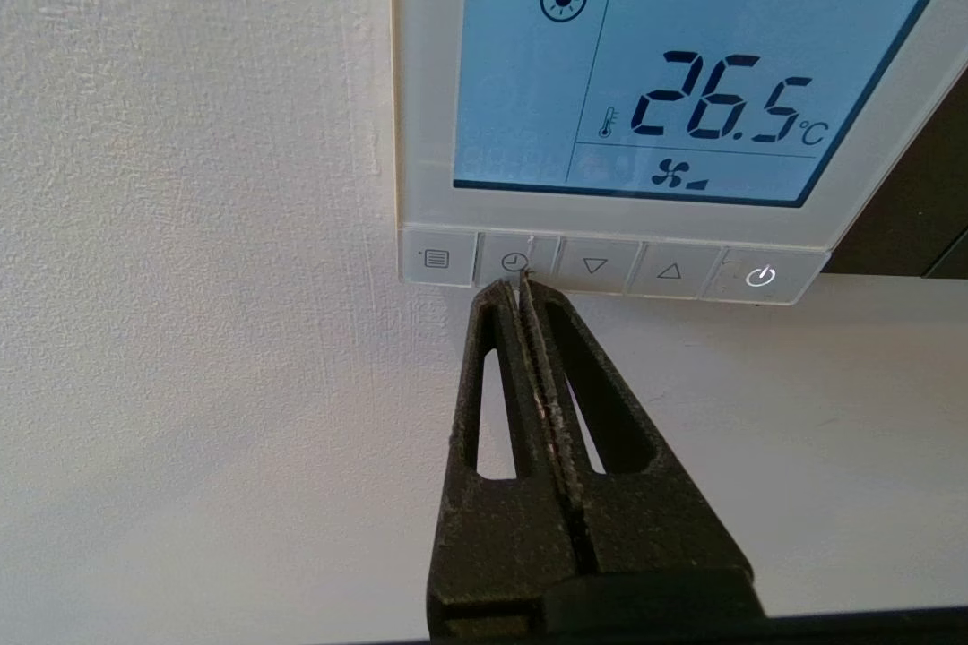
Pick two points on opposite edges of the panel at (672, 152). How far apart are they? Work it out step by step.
True span ≈ 8.7 cm
Endpoints: (397, 152), (904, 152)
Span in the image = 904 − 397 = 507 px
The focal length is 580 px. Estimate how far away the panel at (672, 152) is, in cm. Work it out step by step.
Depth = focal length × true span ÷ span in the image = 580 × 8.7 ÷ 507 = 10.0 cm
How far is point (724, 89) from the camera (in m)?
0.092
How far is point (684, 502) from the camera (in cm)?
7.8
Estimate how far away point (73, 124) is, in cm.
11.7
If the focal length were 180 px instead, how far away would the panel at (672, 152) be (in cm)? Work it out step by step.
Depth = focal length × true span ÷ span in the image = 180 × 8.7 ÷ 507 = 3.1 cm
